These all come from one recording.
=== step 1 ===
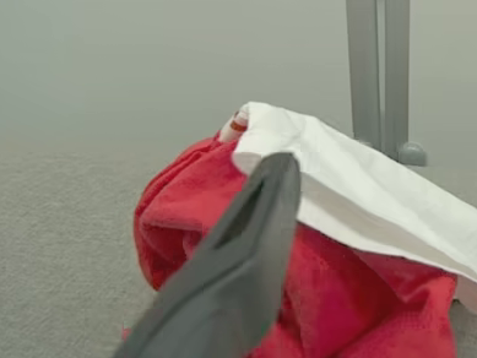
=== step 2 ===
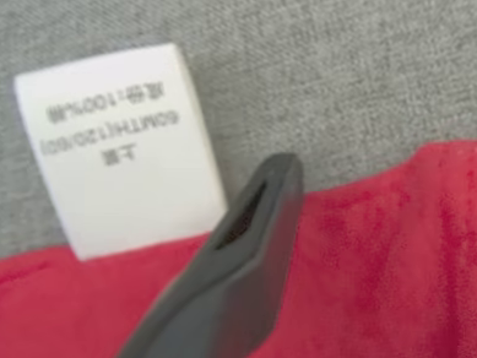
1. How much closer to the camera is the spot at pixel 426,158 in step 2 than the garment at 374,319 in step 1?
14.7 cm
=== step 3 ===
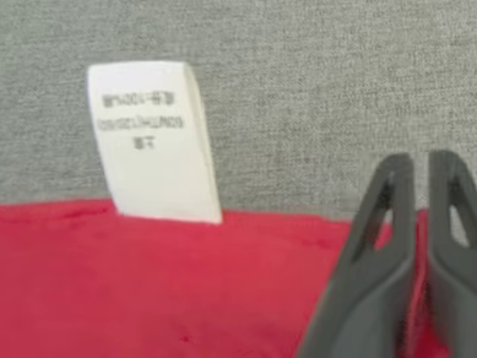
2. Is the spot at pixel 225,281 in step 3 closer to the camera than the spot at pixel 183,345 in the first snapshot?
no
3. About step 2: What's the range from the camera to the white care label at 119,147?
10.2 cm
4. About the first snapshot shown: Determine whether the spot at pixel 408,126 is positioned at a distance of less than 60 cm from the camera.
no
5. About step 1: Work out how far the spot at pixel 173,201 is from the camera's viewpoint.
25.0 cm
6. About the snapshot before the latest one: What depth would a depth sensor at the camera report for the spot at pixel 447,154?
8.9 cm
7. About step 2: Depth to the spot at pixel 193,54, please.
11.6 cm
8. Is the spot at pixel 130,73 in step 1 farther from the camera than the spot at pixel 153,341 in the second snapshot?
yes
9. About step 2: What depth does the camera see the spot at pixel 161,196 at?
10.5 cm
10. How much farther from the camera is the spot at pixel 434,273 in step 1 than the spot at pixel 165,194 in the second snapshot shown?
10.8 cm
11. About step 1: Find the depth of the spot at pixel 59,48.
94.0 cm
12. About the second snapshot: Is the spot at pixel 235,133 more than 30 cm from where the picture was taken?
no
